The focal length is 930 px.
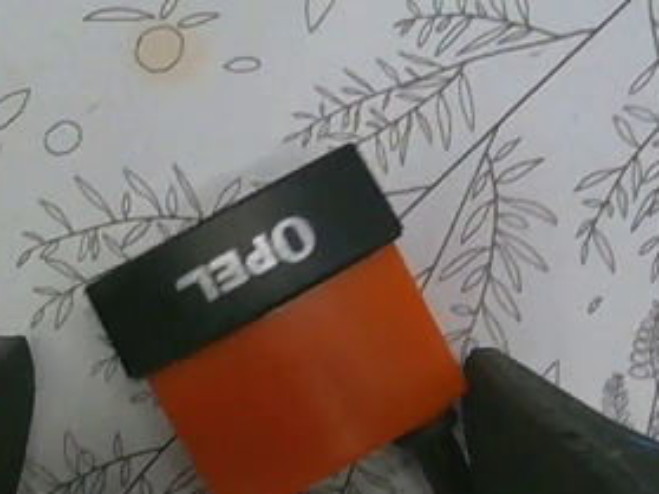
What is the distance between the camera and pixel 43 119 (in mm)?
153

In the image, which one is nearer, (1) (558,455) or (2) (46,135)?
(1) (558,455)

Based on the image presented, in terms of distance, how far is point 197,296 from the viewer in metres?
0.130

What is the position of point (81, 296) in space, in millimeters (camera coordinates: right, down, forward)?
(-41, 8, 151)

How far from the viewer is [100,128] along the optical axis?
154mm

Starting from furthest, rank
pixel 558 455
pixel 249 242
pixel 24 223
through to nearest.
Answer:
pixel 24 223 → pixel 249 242 → pixel 558 455

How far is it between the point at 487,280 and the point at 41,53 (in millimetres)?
85

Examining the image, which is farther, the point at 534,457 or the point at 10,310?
the point at 10,310

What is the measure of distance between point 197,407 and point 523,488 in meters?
0.046

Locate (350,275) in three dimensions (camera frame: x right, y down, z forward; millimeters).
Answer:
(3, 4, 134)

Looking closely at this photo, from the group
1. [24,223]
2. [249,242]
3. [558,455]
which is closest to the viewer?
[558,455]

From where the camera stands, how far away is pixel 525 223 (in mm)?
159

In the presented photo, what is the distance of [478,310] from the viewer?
6.17 inches

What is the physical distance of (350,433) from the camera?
0.134 meters

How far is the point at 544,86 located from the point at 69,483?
104mm

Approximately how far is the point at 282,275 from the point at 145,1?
5.9cm

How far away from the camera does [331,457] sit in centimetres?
13.3

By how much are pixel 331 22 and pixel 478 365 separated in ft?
0.206

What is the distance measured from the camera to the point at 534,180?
0.160 meters

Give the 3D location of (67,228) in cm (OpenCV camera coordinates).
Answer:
(-4.4, -0.3, 15.2)

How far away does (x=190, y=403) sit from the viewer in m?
0.131

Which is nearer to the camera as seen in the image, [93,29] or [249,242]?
[249,242]
